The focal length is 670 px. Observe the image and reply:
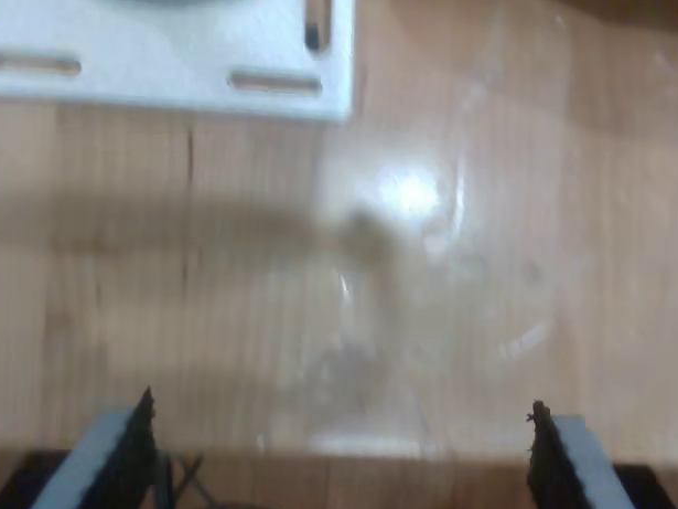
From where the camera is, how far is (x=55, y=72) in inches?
8.49

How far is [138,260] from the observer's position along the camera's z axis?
0.223 meters

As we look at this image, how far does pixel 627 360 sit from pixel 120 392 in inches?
7.05

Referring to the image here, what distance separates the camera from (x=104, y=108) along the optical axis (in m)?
0.219

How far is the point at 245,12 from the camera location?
221 mm

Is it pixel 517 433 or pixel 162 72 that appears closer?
pixel 162 72

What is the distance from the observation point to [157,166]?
222mm

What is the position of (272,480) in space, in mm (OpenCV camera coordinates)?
(-23, 77, 231)

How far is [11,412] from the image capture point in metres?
0.218

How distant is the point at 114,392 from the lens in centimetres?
22.3

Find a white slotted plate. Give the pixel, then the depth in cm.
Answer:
(174, 56), 21.9 cm

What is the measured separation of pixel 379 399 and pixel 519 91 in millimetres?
119

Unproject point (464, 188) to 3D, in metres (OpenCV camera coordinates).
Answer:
(0.044, -0.023, 0.237)

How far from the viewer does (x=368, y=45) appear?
0.229 meters

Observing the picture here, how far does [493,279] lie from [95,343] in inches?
5.41

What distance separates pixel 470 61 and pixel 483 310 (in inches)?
3.46

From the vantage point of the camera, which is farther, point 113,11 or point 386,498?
point 386,498
